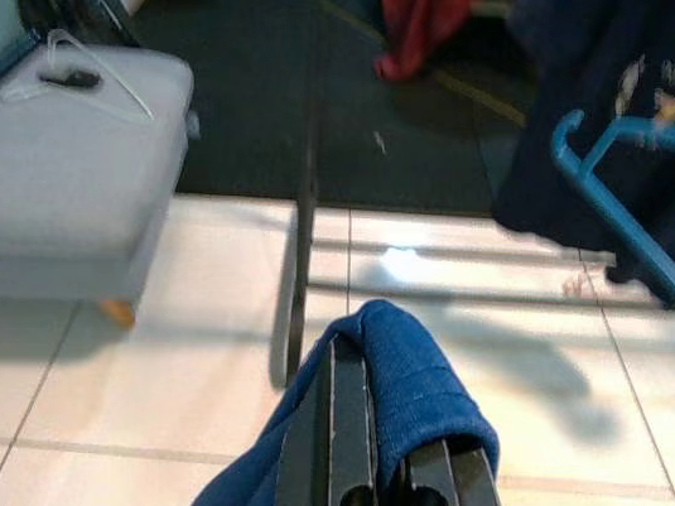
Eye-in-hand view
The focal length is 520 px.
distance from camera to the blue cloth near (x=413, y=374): 8.2 cm.
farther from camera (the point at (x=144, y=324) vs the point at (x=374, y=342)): The point at (x=144, y=324).
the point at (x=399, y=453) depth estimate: 7.2 cm.
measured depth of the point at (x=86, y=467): 85.7 cm.
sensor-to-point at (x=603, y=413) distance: 97.7 cm.
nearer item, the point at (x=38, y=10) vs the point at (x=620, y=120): The point at (x=620, y=120).
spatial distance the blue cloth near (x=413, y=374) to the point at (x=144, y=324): 104.7 cm.
